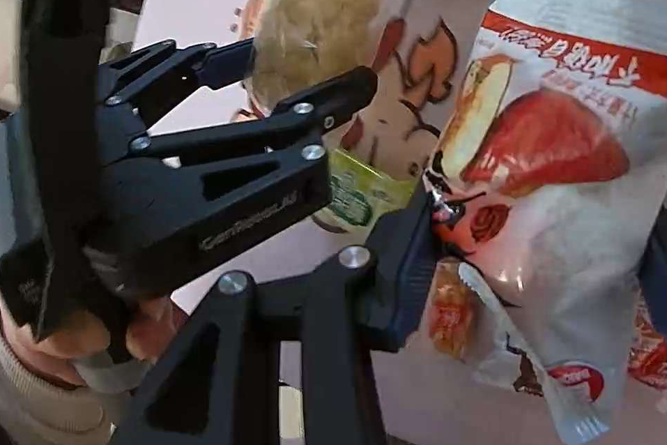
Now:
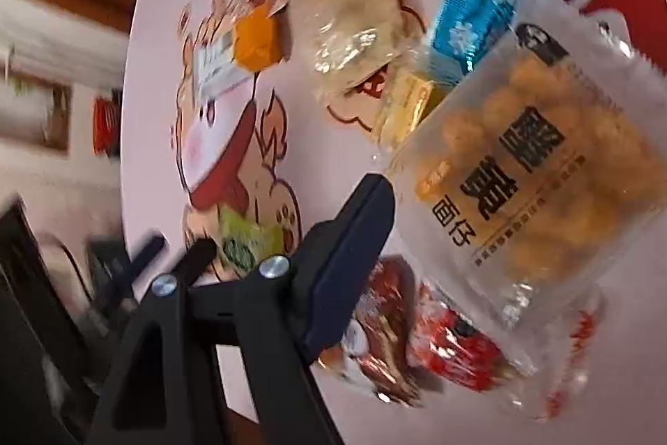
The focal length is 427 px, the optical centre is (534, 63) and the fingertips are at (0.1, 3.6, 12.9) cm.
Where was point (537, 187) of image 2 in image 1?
out of view
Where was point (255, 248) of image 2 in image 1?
[378, 200]
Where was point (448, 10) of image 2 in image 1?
out of view
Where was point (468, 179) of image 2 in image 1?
out of view
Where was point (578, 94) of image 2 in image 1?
out of view
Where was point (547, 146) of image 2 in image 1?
out of view
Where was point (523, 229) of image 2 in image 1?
out of view
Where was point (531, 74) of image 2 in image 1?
out of view
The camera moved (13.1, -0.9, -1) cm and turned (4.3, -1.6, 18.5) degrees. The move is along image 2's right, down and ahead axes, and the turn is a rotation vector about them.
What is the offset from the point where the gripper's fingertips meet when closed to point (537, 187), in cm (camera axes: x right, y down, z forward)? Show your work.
Same point in image 1: out of view, so can't triangulate
Estimated depth ≈ 12.9 cm
Right of the camera ≈ 0.1 cm
Down from the camera ≈ 3.9 cm
From the fingertips = (right, down, depth) - fingertips = (0.1, 3.9, 12.9) - (0.1, 3.6, 12.9) = (0.0, 0.3, 0.0) cm
Would closing now pinch that exact spot? yes
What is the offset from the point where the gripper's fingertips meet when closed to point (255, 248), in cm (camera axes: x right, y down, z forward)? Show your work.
Same point in image 1: (378, 200)
Lens distortion: too large to triangulate
Estimated depth ≈ 21.0 cm
Right of the camera ≈ -17.8 cm
Down from the camera ≈ 11.8 cm
From the fingertips = (right, down, depth) - fingertips = (-17.8, 11.8, 21.0) - (0.1, 3.6, 12.9) = (-17.9, 8.2, 8.1) cm
Would closing now pinch that exact spot? no
